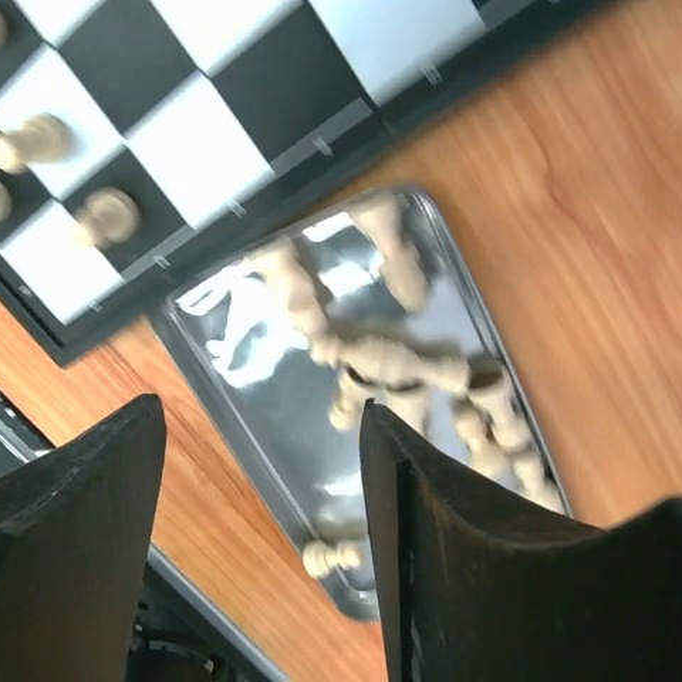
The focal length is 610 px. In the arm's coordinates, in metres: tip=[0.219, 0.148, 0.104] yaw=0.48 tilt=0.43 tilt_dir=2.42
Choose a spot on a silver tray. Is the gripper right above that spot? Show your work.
Silver tray: pixel (262, 387)
Where the gripper would land: (306, 288)
Error right in the picture ≈ -0.021 m
Error up in the picture ≈ -0.052 m
Picture right, in the arm's axes = (cos(yaw), sin(yaw)) = (cos(0.48), sin(0.48)) = (0.887, 0.462)
Picture up, in the arm's axes = (-sin(yaw), cos(yaw)) = (-0.462, 0.887)
Move = error right * picture right + error up * picture up = -0.021 * (0.887, 0.462) + (-0.052) * (-0.462, 0.887) = (0.005, -0.056) m
New position = tip + move = (0.219, 0.148) + (0.005, -0.056) = (0.224, 0.092) m
Length of the move = sqrt(0.005^2 + (-0.056)^2) = 0.056 m
Lined up (within 0.02 m)? 0.056 >= 0.02, so no
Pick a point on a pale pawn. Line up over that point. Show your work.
Pale pawn: pixel (326, 560)
Where the gripper would land: (306, 288)
Error right in the picture ≈ 0.009 m
Error up in the picture ≈ -0.139 m
Picture right, in the arm's axes = (cos(yaw), sin(yaw)) = (cos(0.48), sin(0.48)) = (0.887, 0.462)
Picture up, in the arm's axes = (-sin(yaw), cos(yaw)) = (-0.462, 0.887)
Move = error right * picture right + error up * picture up = 0.009 * (0.887, 0.462) + (-0.139) * (-0.462, 0.887) = (0.072, -0.119) m
New position = tip + move = (0.219, 0.148) + (0.072, -0.119) = (0.291, 0.029) m
Length of the move = sqrt(0.072^2 + (-0.119)^2) = 0.139 m
Lined up before the move (within 0.02 m)? 0.139 >= 0.02, so no
